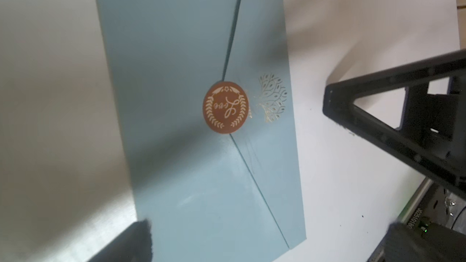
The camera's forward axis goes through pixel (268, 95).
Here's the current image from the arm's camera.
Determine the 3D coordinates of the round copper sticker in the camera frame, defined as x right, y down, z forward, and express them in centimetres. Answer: (-2.7, 0.5, 14.8)
